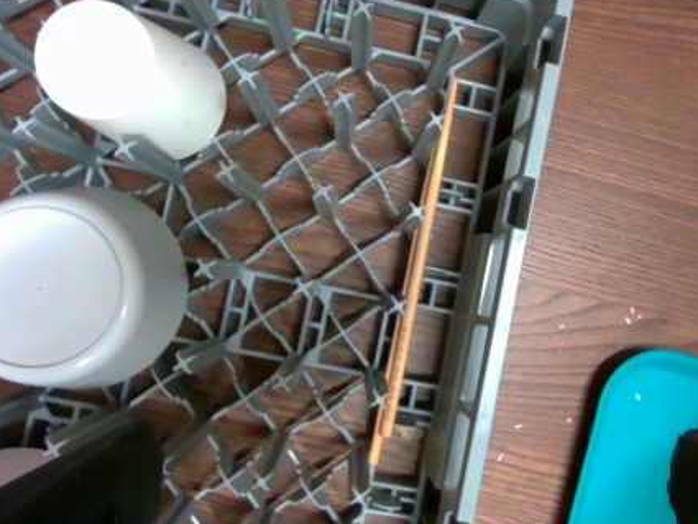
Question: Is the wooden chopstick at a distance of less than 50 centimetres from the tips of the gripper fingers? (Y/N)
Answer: Y

